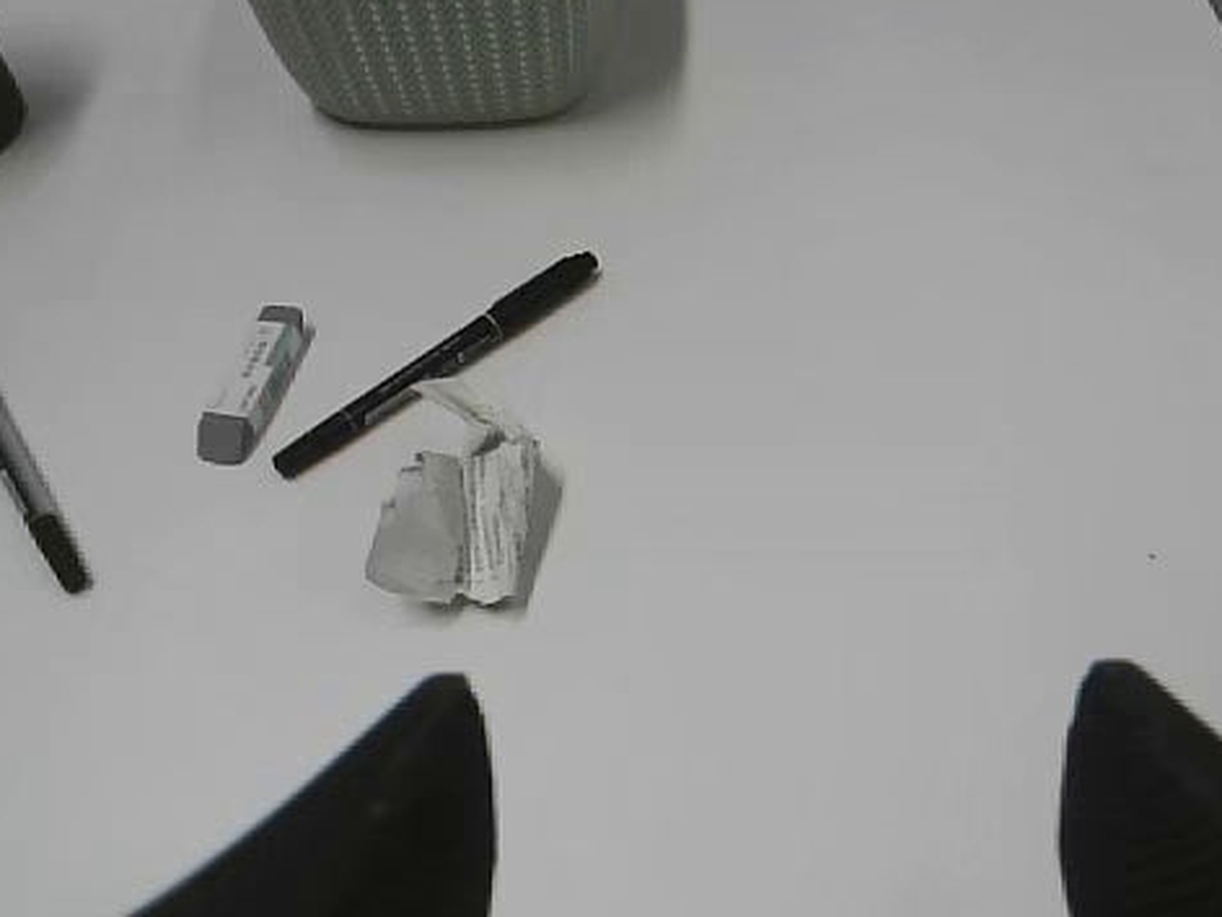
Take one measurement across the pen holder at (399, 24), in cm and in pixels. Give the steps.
Actual size: about 13.3 cm
Edge pixels: (262, 27), (612, 27)
Size in pixels = 612 - 262 = 350 px
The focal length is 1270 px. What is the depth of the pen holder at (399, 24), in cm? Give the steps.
Distance from the camera = focal length * actual size / size in pixels = 1270 * 13.3 / 350 = 48.3 cm
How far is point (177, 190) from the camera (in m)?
0.502
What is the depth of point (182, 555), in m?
0.398
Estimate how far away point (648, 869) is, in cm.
34.1
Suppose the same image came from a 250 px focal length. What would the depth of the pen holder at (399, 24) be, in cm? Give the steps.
Distance from the camera = focal length * actual size / size in pixels = 250 * 13.3 / 350 = 9.5 cm
